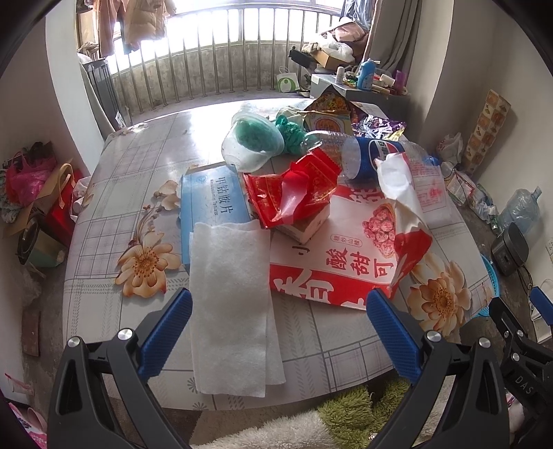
### what is distance of the plastic bowl @ x=252, y=145 to the camera
Use inches. No need to be exact.
11 inches

### Not the pixel distance, the real one: how far is the plastic bowl @ x=252, y=145 from the flower-print table @ x=114, y=214? Use inches. No need to be exact.
9 inches

### Please tell me the depth of the crumpled red wrapper @ x=294, y=190 as seen from the camera. Use inches. No need to be exact.
8 inches

### Order the big red-and-white bag @ x=346, y=256 and the flower-print table @ x=114, y=214 by distance to the camera: which is closest?
the big red-and-white bag

